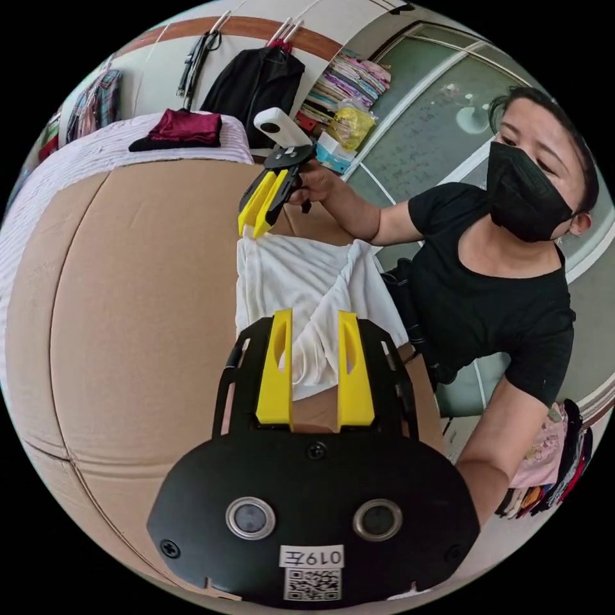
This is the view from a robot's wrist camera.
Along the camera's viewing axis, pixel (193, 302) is 10 inches out.
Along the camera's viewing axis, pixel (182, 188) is 13 inches out.
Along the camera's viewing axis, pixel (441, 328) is 17 inches out.
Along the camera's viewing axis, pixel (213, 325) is 11 inches out.
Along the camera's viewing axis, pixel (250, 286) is 12 inches out.
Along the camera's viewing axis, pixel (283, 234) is 16 inches out.
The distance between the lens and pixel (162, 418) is 7 inches.
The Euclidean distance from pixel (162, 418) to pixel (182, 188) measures 20 inches.
